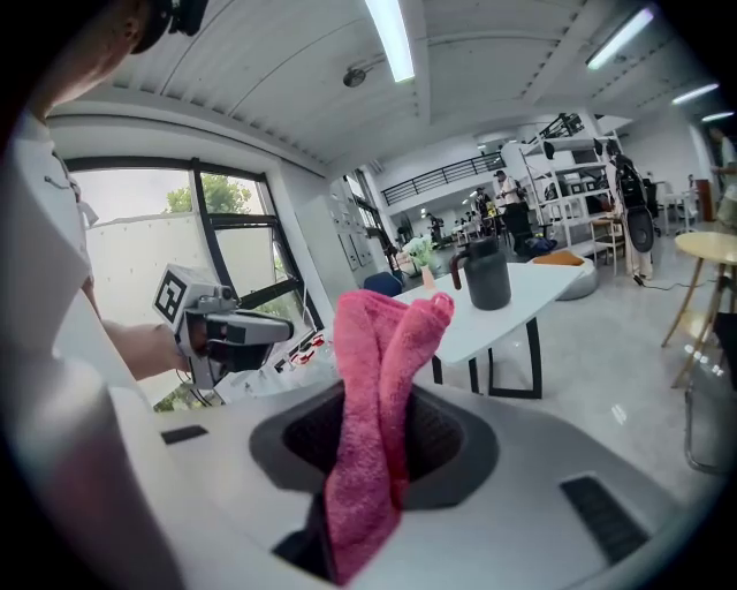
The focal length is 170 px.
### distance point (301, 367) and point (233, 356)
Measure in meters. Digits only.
1.24

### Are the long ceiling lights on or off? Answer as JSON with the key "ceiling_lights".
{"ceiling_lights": "on"}

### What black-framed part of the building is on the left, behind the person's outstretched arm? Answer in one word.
Window

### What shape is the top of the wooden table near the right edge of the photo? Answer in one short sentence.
The tabletop is round.

